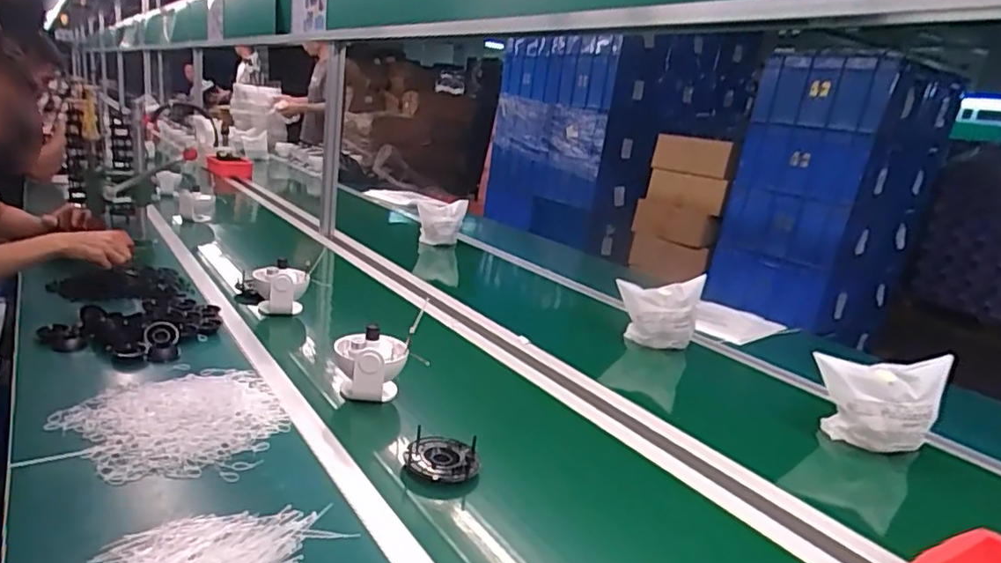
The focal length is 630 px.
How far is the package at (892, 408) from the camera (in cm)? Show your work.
Edge pixels: (814, 358), (955, 359)
Real size ≈ 22.7 cm
Apparent size = sqrt((955 - 814)^2 + (359 - 358)^2) = 141 px
Depth = focal length * real size / apparent size = 630 * 22.7 / 141 = 101.4 cm
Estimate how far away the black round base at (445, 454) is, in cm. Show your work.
Edge pixels: (405, 451), (479, 466)
Real size ≈ 10.2 cm
Apparent size = sqrt((479 - 405)^2 + (466 - 451)^2) = 76 px
Depth = focal length * real size / apparent size = 630 * 10.2 / 76 = 84.6 cm
